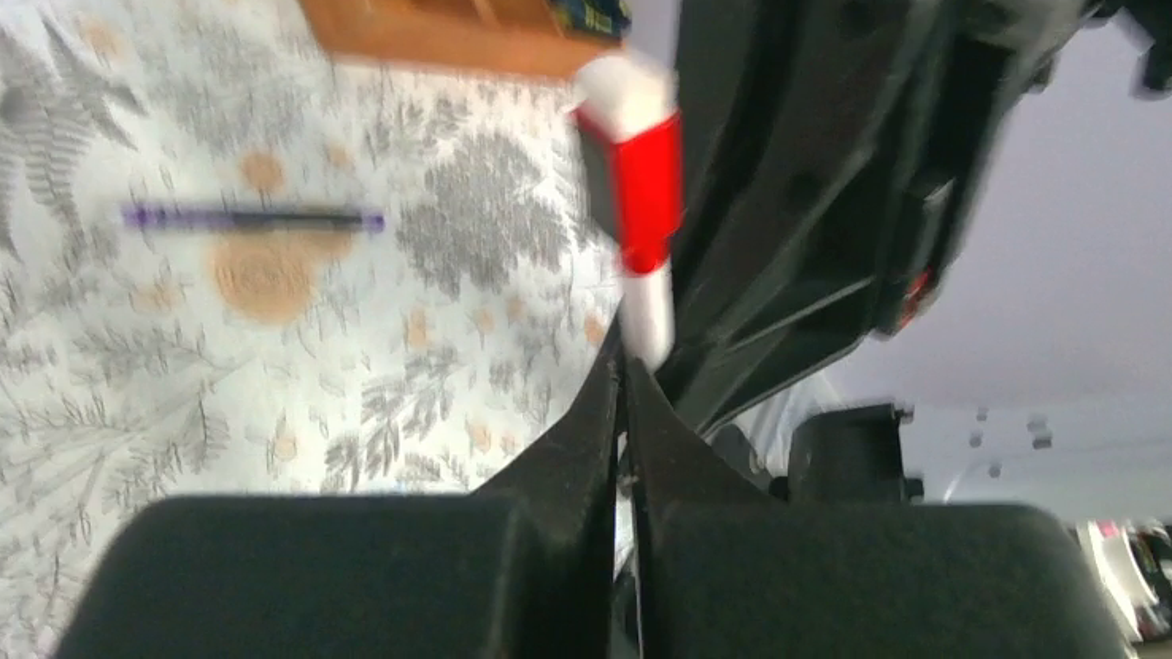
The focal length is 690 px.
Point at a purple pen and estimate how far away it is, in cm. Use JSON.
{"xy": [146, 215], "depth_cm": 27.5}
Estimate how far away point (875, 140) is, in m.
0.138
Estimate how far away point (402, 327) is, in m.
0.348
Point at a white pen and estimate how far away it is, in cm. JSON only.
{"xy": [628, 118], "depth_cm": 9.8}
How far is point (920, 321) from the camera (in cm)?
66.1
